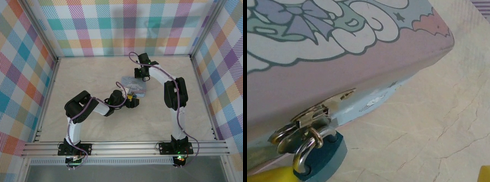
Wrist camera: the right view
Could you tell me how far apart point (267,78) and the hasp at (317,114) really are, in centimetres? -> 2.2 cm.
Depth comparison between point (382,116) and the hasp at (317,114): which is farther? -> Point (382,116).
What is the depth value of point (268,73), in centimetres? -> 5.7 cm.
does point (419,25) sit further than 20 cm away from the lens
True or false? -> False.
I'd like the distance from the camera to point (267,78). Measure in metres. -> 0.056 m.
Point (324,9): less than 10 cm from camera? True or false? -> True.
